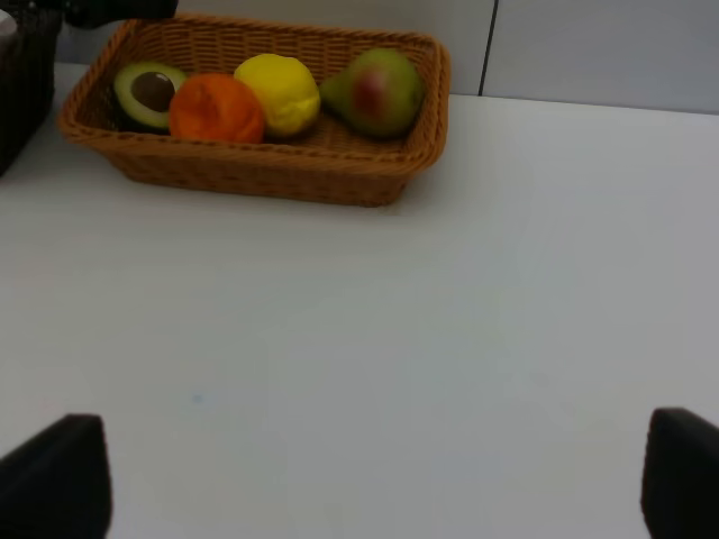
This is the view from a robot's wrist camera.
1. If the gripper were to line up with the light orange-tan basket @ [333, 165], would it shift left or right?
left
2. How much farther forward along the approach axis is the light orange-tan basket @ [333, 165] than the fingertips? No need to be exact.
0.37 meters
